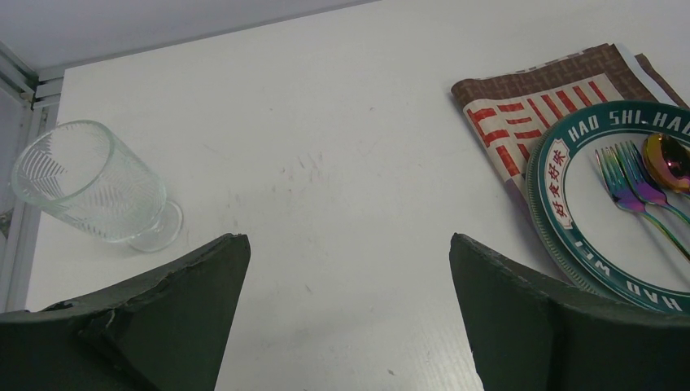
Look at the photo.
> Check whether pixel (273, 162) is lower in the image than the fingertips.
No.
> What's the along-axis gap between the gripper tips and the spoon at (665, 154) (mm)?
Approx. 137 mm.
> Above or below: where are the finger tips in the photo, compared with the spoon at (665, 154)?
Below.
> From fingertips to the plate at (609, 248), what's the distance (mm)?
Approx. 244 mm.
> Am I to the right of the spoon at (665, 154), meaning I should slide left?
No.
